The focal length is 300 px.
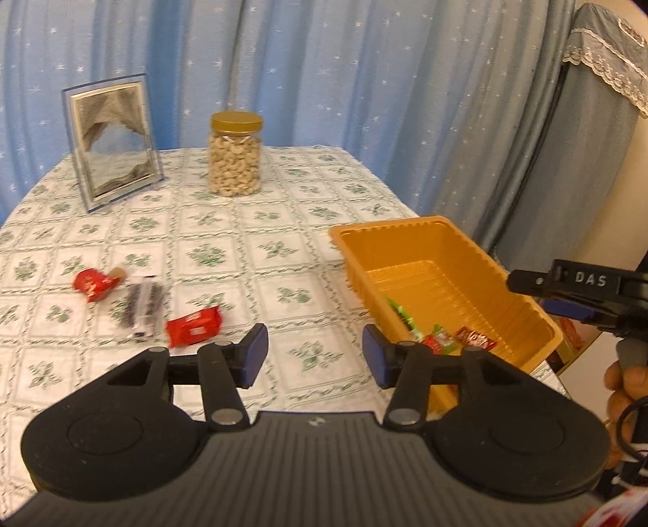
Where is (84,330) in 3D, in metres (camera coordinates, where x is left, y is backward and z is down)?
(0.258, -0.257, 0.082)

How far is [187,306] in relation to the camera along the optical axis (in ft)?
1.05

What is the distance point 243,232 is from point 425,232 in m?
0.27

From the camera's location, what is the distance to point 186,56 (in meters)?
0.54

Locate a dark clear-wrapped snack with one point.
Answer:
(141, 310)

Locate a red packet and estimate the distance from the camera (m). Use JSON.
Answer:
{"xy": [194, 326], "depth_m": 0.271}

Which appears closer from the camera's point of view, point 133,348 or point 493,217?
point 133,348

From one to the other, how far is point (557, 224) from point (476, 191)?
1.291 ft

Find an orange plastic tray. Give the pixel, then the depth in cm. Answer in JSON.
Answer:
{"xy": [441, 239], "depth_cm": 44.2}

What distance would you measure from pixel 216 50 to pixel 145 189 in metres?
0.37

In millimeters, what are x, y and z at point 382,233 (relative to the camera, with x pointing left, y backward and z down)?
(-89, -400, -31)

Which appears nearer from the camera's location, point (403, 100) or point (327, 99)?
point (327, 99)

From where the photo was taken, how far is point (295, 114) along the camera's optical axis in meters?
0.78

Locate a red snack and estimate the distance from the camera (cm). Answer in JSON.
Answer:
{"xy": [94, 283], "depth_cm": 27.7}

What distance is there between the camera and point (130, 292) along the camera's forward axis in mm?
295

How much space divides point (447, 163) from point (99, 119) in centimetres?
118.0

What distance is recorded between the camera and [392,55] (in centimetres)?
75.9

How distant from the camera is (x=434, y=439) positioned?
0.05 meters

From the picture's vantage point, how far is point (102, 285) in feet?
0.92

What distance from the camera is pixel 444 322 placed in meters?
0.36

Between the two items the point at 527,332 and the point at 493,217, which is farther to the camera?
the point at 493,217
